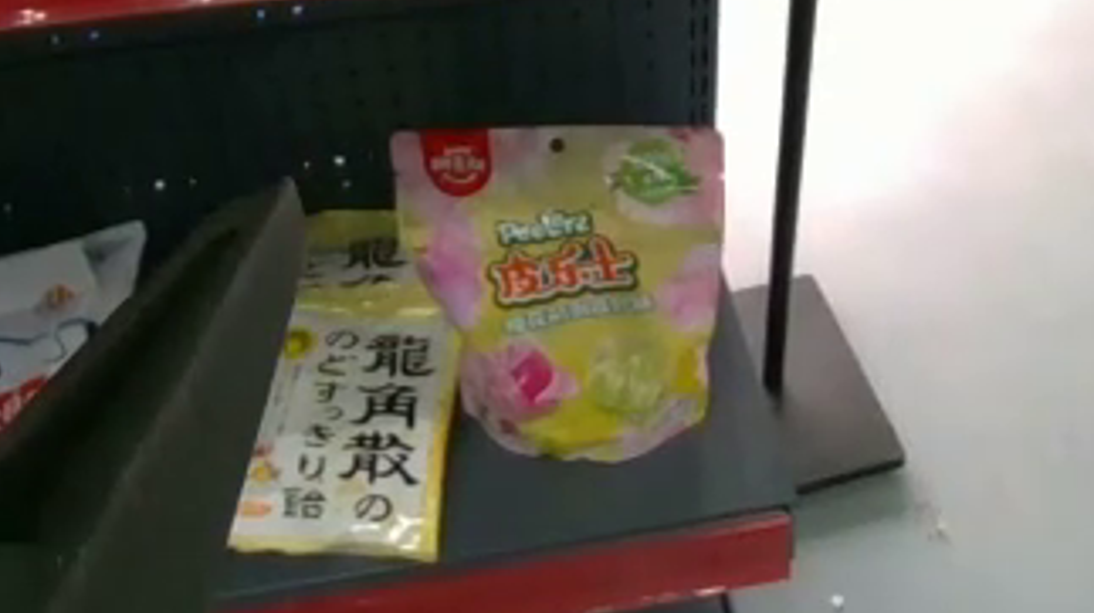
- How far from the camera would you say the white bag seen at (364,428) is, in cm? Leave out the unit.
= 65.5
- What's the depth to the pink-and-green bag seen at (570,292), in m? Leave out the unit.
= 0.600
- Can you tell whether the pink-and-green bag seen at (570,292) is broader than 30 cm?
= No.
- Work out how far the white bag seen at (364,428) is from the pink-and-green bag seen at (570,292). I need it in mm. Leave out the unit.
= 159
